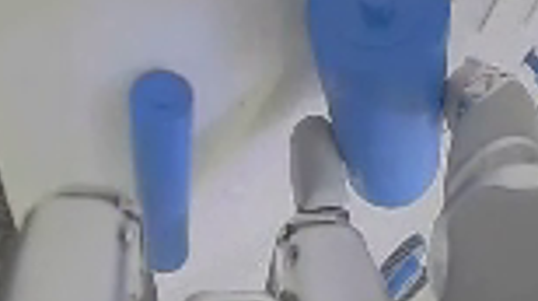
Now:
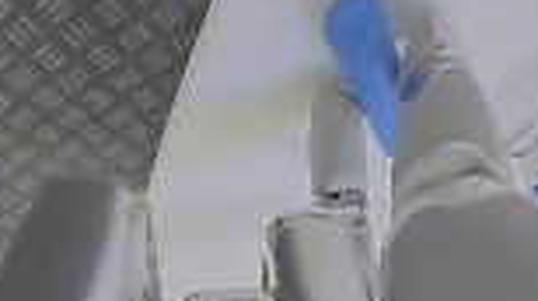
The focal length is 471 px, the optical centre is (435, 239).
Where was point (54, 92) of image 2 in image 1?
out of view
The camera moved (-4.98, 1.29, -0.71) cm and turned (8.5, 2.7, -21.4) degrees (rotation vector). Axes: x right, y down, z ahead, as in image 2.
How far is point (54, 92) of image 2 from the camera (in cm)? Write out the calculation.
In image 1: out of view, so can't triangulate
Depth ≈ 8.8 cm
